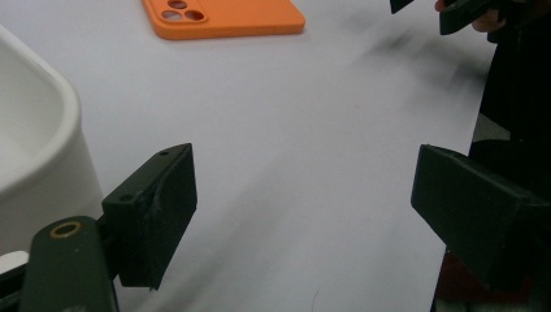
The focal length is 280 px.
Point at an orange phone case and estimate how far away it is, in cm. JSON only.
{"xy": [182, 18], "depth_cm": 24.4}
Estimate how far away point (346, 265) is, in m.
0.157
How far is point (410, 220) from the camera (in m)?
0.188
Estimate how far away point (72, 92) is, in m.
0.066
